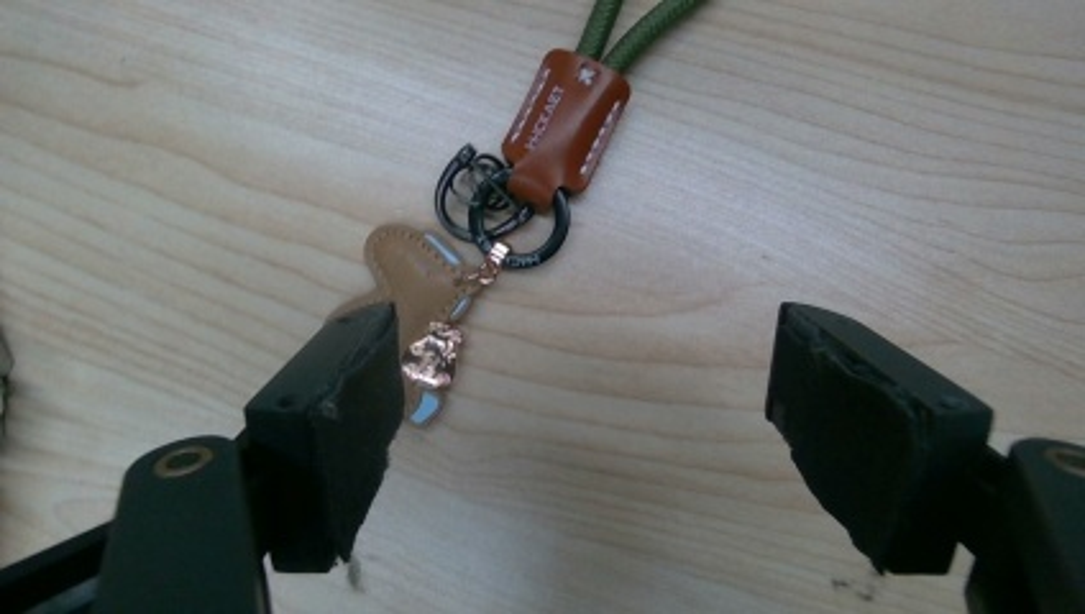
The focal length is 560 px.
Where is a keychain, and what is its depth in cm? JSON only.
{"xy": [510, 188], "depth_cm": 14.8}
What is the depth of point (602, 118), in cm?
14.5
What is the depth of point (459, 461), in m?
0.160
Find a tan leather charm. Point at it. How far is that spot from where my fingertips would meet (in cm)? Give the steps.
Where the fingertips would meet: pixel (585, 339), depth ~ 11.2 cm
Tan leather charm: pixel (577, 95), depth ~ 14.3 cm
Forward = object depth - fingertip depth = 14.3 - 11.2 = 3.1 cm
Right of the fingertips ~ 0.0 cm
Down from the fingertips ~ -6.1 cm
Total distance = sqrt(forward**2 + right**2 + down**2) = sqrt(3.1**2 + 0.0**2 + (-6.1)**2) = 6.8 cm
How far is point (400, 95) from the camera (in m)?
0.158
